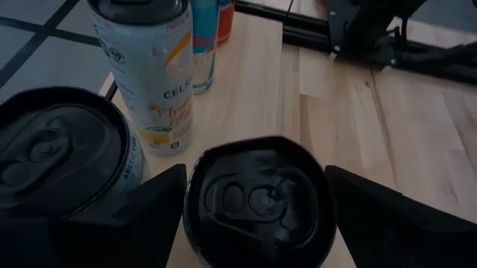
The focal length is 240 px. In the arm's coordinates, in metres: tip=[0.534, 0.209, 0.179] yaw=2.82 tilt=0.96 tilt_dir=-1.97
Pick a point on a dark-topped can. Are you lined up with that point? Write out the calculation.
Dark-topped can: pixel (52, 150)
Where the gripper would land if lowered vertically: (262, 178)
Error right in the image: about -0.076 m
Error up in the image: about -0.005 m (measured in the arm's xy plane; from this camera angle, the point appears above the landing spot)
Image right, in the arm's axes = (cos(yaw), sin(yaw)) = (cos(2.82), sin(2.82)) = (-0.949, 0.316)
Image up, in the arm's axes = (-sin(yaw), cos(yaw)) = (-0.316, -0.949)
Move = error right * image right + error up * image up = -0.076 * (-0.949, 0.316) + (-0.005) * (-0.316, -0.949) = (0.074, -0.019) m
Goal = tip + move = (0.534, 0.209) + (0.074, -0.019) = (0.608, 0.190) m
Distance to move = sqrt(0.074^2 + (-0.019)^2) = 0.076 m
Lined up (within 0.02 m)? 0.076 >= 0.02, so no
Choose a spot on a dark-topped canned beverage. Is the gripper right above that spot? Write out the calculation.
Dark-topped canned beverage: pixel (257, 201)
Where the gripper would land if lowered vertically: (262, 178)
Error right in the image: about -0.005 m
Error up in the image: about -0.014 m
Image right, in the arm's axes = (cos(yaw), sin(yaw)) = (cos(2.82), sin(2.82)) = (-0.949, 0.316)
Image up, in the arm's axes = (-sin(yaw), cos(yaw)) = (-0.316, -0.949)
Move = error right * image right + error up * image up = -0.005 * (-0.949, 0.316) + (-0.014) * (-0.316, -0.949) = (0.009, 0.012) m
Goal = tip + move = (0.534, 0.209) + (0.009, 0.012) = (0.543, 0.221) m
Distance to move = sqrt(0.009^2 + 0.012^2) = 0.015 m
Lined up (within 0.02 m)? 0.015 < 0.02, so yes
